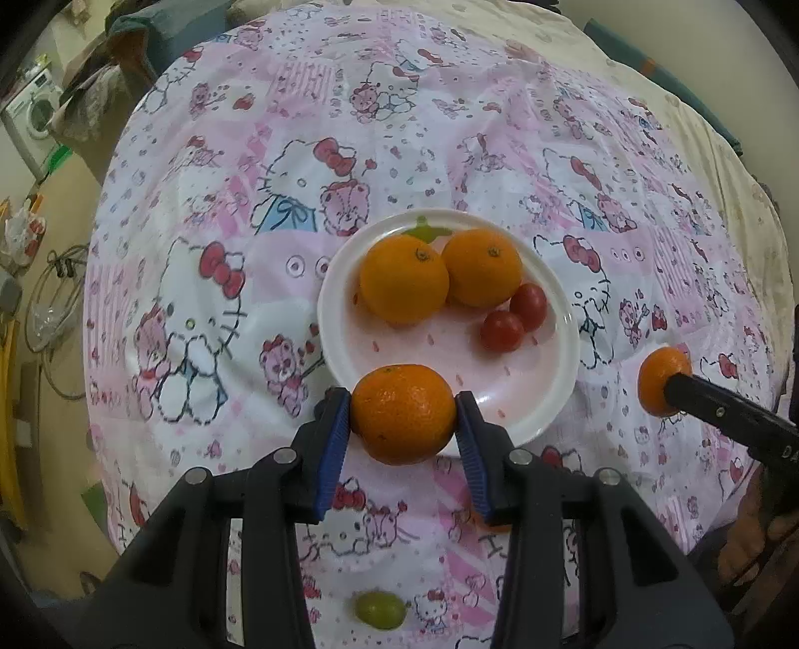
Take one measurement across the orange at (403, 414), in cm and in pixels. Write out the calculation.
True span ~ 3.7 cm
Opposite edges: (403, 364), (403, 465)
Apparent span = 465 - 364 = 101 px
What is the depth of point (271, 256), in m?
0.213
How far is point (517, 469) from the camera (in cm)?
6.9
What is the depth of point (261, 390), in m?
0.184
